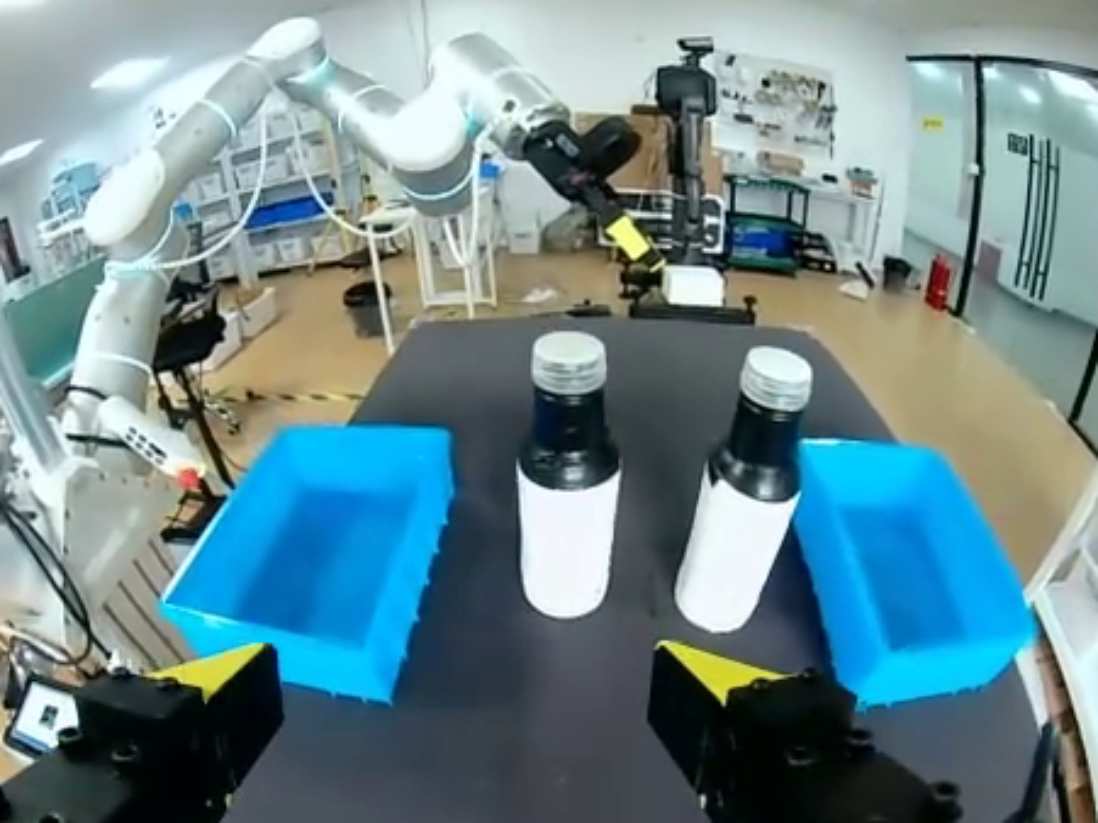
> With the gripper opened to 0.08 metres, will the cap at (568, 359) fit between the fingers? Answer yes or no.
yes
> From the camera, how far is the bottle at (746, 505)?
approx. 0.268 metres
